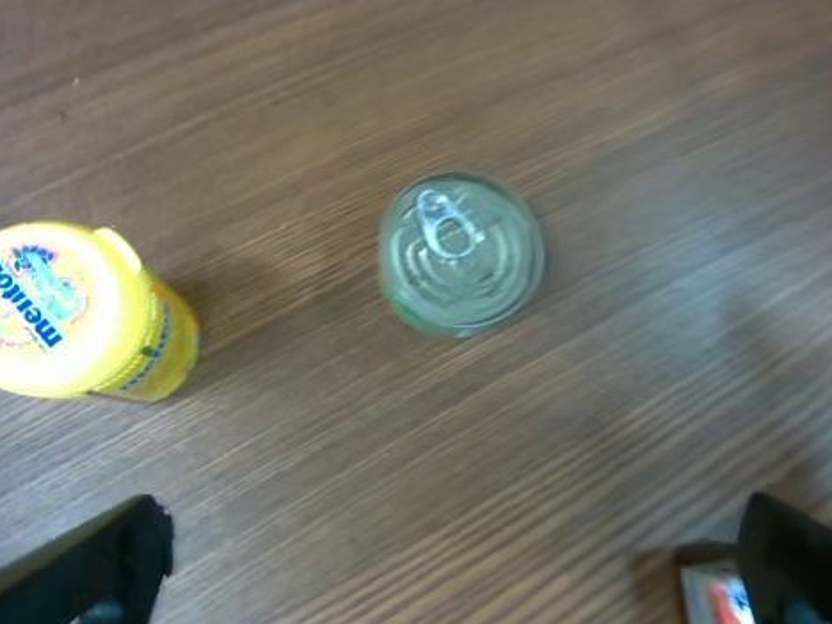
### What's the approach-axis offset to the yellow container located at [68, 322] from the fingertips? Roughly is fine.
8 cm.

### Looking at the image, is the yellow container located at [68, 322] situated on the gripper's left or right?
Left.

